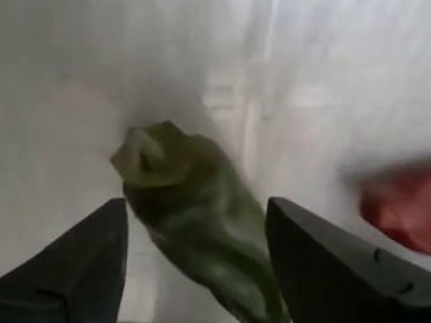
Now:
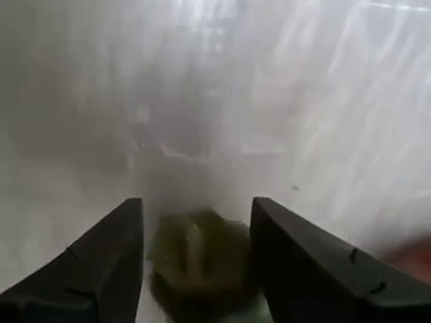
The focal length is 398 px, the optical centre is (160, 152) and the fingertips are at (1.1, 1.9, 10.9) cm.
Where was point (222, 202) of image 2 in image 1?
[189, 120]
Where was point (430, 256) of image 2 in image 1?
[408, 179]
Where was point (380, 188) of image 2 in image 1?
[354, 114]
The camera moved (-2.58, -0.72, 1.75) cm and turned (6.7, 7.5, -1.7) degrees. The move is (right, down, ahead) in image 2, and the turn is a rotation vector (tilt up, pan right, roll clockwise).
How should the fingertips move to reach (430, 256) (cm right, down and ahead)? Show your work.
In image 1: (408, 179)
Lens distortion: small
Without the rotation = (408, 179) rotated by (-6.7, -7.5, 1.7) degrees = (342, 229)
Parallax in x = 342 - 430 = -88 px
Pixels from centre = 342 - 160 = 182 px
Depth = (focal length · move right - pixels from centre · move ahead) / parallax = (398 · (-2.58) - 182 · 1.75) / (-88) = (-1026.84 - 318.5) / (-88) = -1345.34 / (-88) = 15.3 cm
Right of the camera ≈ 10.5 cm
Down from the camera ≈ 4.1 cm
Offset = (right, down, depth) - fingertips = (10.5, 4.1, 15.3) - (1.1, 1.9, 10.9) = (9.4, 2.2, 4.4) cm
Between the fingers? no
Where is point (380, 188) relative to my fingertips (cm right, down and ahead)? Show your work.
In image 1: (354, 114)
Lens distortion: small
Without the rotation = (354, 114) rotated by (-6.7, -7.5, 1.7) degrees = (293, 166)
Parallax in x = 293 - 380 = -87 px
Pixels from centre = 293 - 160 = 133 px
Depth = (focal length · move right - pixels from centre · move ahead) / parallax = (398 · (-2.58) - 133 · 1.75) / (-87) = (-1026.84 - 232.75) / (-87) = -1259.59 / (-87) = 14.5 cm
Right of the camera = (x - centre x) · depth / focal length = (380 - 160) · 14.5 / 398 = 8.0 cm
Down from the camera = (y - centre y) · depth / focal length = (188 - 152) · 14.5 / 398 = 1.3 cm
Offset = (right, down, depth) - fingertips = (8.0, 1.3, 14.5) - (1.1, 1.9, 10.9) = (6.9, -0.6, 3.6) cm
Between the fingers? no
